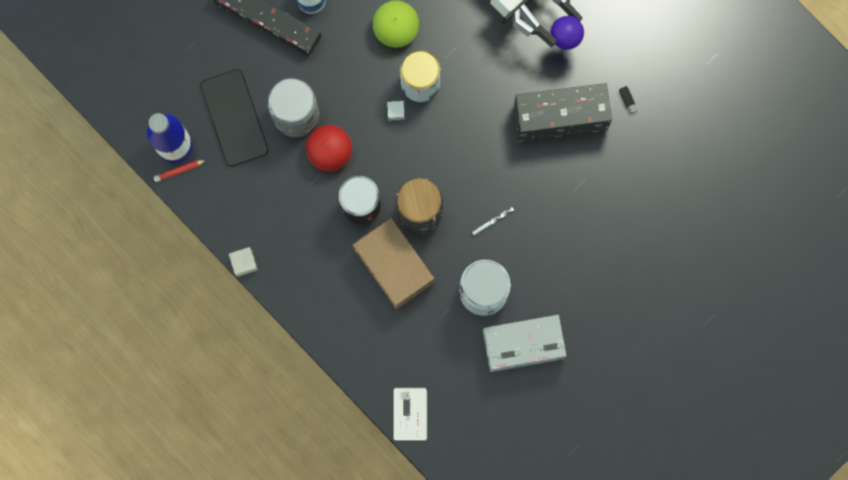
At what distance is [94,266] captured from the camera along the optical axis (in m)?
4.421

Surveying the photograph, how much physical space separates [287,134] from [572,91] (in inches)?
19.12

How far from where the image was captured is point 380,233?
3702 millimetres

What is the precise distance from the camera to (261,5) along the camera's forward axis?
148.83 inches

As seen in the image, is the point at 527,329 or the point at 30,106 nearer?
the point at 527,329

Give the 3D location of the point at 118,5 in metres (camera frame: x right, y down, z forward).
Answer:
(-0.521, -0.400, 3.825)

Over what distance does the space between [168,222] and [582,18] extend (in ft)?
3.607

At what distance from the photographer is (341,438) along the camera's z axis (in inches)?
172.37

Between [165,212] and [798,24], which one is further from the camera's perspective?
[165,212]

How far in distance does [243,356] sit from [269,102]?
0.870 m

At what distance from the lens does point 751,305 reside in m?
3.757

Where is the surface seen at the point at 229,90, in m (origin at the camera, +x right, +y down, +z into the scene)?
(-0.329, -0.253, 3.798)

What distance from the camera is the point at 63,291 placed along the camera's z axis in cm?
441.6

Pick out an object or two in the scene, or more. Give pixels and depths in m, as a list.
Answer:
- card [410, 414]: 3.738 m

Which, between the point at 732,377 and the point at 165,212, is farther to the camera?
the point at 165,212

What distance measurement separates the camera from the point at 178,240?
4.426m

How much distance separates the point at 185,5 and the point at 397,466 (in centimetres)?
106.5

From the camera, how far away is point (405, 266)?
3696 mm
